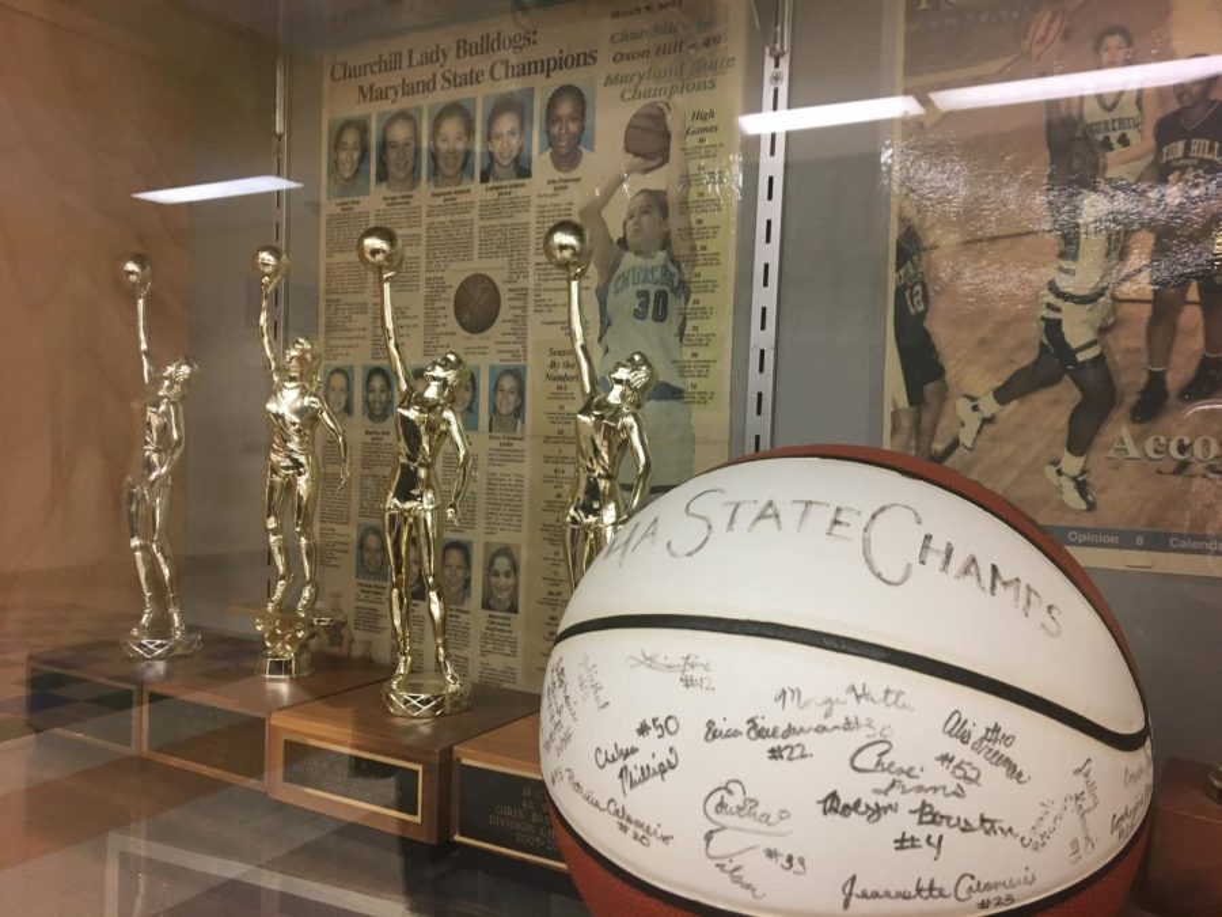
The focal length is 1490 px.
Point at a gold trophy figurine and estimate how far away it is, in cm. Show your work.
Pixel: (418, 496)
Edge pixels: (390, 231), (431, 716)
Size in the image = √((431 - 390)² + (716 - 231)²) = 487 px
Actual size ≈ 25.0 cm
Depth = focal length × actual size / size in the image = 1490 × 25.0 / 487 = 76.5 cm
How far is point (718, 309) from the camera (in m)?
0.754
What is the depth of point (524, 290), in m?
0.818
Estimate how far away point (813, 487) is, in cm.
52.7
